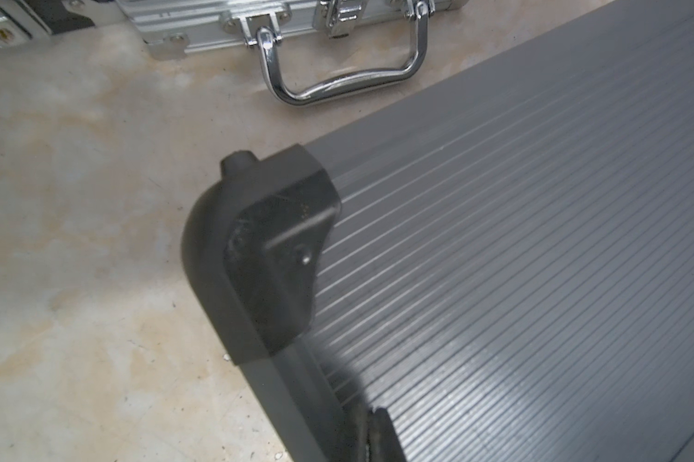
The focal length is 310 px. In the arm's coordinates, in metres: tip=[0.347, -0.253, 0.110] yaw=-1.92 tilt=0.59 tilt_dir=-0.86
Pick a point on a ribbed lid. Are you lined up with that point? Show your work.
Ribbed lid: pixel (553, 236)
Where the gripper would land: (352, 406)
Offset right in the image ~ 0.081 m
Offset up in the image ~ 0.049 m
Image right, in the arm's axes = (cos(yaw), sin(yaw)) = (cos(-1.92), sin(-1.92)) = (-0.342, -0.940)
Image up, in the arm's axes = (-sin(yaw), cos(yaw)) = (0.940, -0.342)
Move = offset right * image right + offset up * image up = 0.081 * (-0.342, -0.940) + 0.049 * (0.940, -0.342) = (0.018, -0.093) m
New position = tip + move = (0.347, -0.253) + (0.018, -0.093) = (0.365, -0.346) m
Distance to move = sqrt(0.018**2 + (-0.093)**2) = 0.095 m
Lined up (within 0.02 m)? 0.095 >= 0.02, so no
